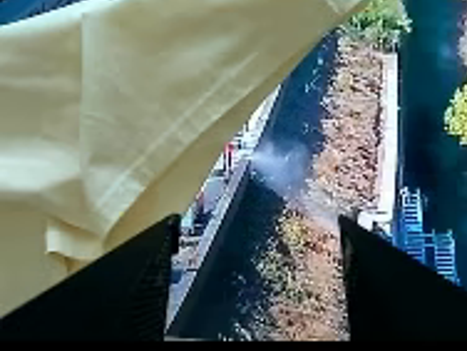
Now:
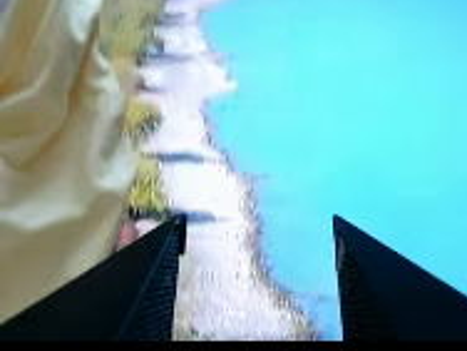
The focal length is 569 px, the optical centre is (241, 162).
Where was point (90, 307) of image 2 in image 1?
on the gripper
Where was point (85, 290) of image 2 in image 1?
on the gripper
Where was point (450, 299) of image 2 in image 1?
on the gripper
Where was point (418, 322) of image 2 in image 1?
on the gripper
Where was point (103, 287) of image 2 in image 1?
on the gripper
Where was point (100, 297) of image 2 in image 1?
on the gripper
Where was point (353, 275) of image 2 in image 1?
on the gripper
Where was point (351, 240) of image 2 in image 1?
on the gripper
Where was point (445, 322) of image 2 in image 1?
on the gripper
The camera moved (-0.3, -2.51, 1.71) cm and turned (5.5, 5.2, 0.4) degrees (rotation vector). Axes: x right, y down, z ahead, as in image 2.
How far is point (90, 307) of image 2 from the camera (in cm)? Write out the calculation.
Match in image 1: it moves with the camera, so can't triangulate
Estimated depth ~ 11.4 cm
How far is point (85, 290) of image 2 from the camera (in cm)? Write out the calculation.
Match in image 1: it moves with the camera, so can't triangulate
Estimated depth ~ 12.3 cm
